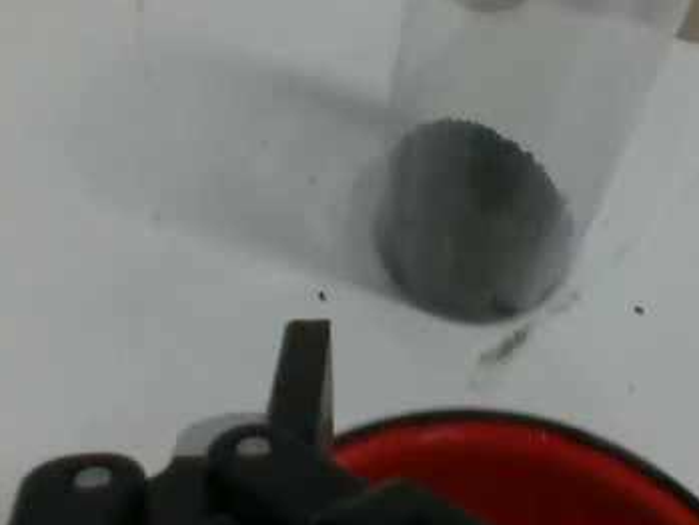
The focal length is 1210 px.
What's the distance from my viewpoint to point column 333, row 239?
Roughly 0.381 m from the viewpoint.

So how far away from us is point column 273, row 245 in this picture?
It's roughly 0.379 m from the lens.

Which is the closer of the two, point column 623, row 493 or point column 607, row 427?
That's point column 623, row 493.

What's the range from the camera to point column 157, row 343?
Roughly 0.364 m.

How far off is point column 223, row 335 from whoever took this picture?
Estimated at 0.365 m.

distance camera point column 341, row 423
Its depth is about 0.354 m.

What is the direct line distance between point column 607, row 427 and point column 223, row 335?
Estimated: 0.117 m.

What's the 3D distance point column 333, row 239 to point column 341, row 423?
It comes to 0.061 m.

